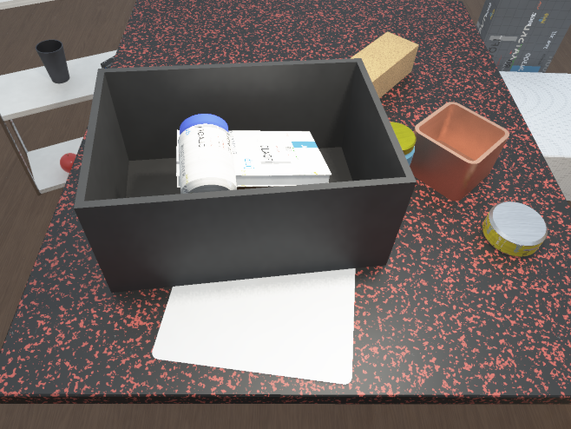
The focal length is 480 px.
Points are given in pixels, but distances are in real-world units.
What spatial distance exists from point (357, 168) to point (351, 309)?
0.759ft

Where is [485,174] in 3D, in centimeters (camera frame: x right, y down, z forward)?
(33.5, -6.6, 80.1)

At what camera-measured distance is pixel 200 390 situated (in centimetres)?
55.8

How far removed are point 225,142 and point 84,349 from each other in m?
0.305

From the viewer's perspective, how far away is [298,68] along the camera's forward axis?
2.319 feet

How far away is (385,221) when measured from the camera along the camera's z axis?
0.604 m

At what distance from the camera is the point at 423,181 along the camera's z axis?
796mm

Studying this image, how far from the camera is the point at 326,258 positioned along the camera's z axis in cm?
64.8

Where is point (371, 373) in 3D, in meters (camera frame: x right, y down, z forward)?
(0.105, 0.194, 0.580)

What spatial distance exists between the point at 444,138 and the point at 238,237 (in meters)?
0.469

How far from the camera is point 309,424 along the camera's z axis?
1185 mm

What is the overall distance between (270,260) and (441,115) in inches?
15.76

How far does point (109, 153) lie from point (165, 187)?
12.1cm

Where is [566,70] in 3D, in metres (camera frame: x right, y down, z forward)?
(1.343, -0.687, 2.295)

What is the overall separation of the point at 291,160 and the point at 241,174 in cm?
7.9

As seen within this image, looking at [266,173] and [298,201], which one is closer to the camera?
[298,201]

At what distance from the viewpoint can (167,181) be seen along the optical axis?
2.518ft

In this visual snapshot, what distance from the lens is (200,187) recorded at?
1.748ft

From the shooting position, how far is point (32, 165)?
66.80 inches
